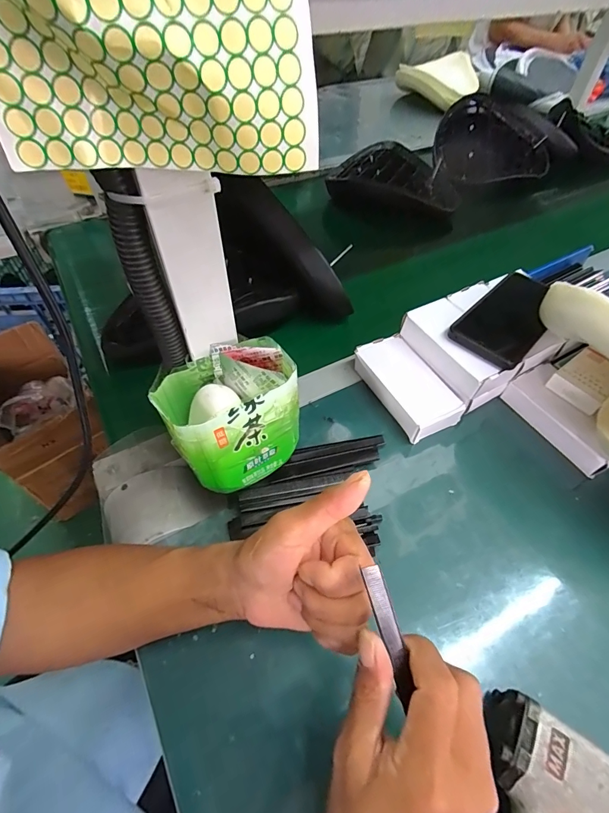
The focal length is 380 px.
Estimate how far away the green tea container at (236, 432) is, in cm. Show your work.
Endpoints: (169, 436), (297, 372)
True size ~ 11.9 cm
Size in pixels = sqrt((297 - 169)**2 + (436 - 372)**2) = 143 px
Distance = focal length * true size / size in pixels = 380 * 11.9 / 143 = 31.6 cm
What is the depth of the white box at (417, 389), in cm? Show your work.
Endpoints: (374, 341), (442, 430)
True size ~ 12.9 cm
Size in pixels = sqrt((442 - 374)**2 + (430 - 341)**2) = 112 px
Distance = focal length * true size / size in pixels = 380 * 12.9 / 112 = 43.8 cm
